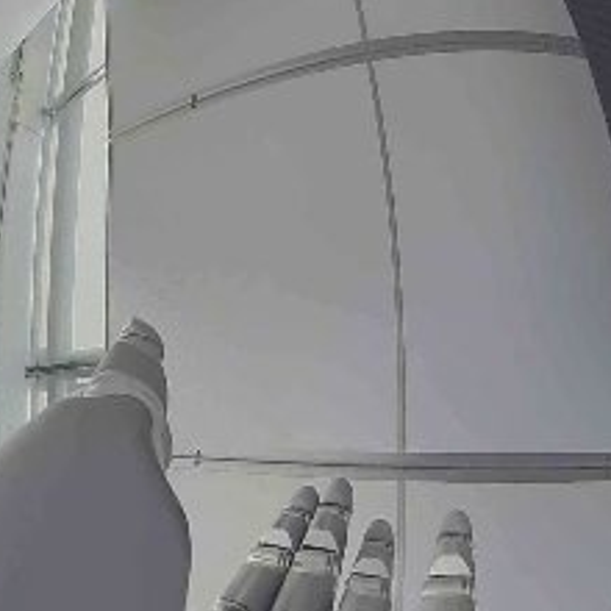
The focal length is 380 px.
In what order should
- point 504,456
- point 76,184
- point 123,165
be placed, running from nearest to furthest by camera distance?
point 504,456 → point 123,165 → point 76,184

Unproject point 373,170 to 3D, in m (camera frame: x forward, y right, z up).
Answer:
(0.787, 0.144, 0.221)

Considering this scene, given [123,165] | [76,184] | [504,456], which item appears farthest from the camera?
[76,184]

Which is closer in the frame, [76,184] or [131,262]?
[131,262]

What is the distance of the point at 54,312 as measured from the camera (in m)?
1.26

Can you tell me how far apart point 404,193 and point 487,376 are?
0.32 metres

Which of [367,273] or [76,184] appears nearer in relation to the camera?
[367,273]

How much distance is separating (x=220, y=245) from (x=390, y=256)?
1.187 feet

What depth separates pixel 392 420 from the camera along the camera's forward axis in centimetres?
72.7

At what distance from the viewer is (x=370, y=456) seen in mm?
726

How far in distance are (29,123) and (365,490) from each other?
160.0 centimetres

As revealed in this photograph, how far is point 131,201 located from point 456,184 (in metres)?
0.75

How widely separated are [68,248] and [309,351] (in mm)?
1049

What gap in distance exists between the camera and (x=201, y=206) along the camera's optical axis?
0.86 metres

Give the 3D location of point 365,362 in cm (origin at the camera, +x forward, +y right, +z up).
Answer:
(75.1, 11.8, -8.6)

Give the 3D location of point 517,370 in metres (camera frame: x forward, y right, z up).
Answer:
(0.687, 0.410, -0.078)

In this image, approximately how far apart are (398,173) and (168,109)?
1.856ft

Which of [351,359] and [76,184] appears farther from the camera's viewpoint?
[76,184]

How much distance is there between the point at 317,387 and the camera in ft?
2.51

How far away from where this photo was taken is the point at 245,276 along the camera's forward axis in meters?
0.82

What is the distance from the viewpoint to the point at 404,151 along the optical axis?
0.78m

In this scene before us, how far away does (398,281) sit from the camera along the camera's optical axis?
0.75 meters

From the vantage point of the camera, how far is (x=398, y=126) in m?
0.79
